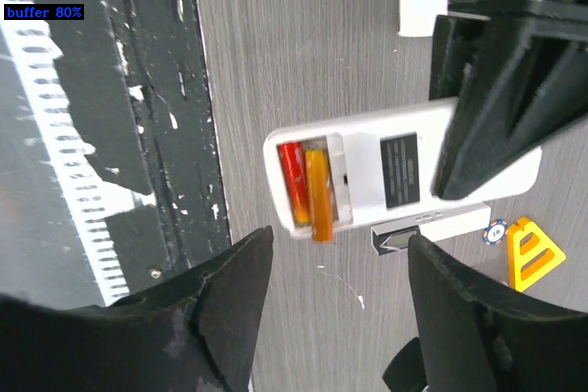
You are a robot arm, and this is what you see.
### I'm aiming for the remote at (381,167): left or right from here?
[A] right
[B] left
[A] right

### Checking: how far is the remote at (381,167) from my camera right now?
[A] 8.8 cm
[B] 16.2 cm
[B] 16.2 cm

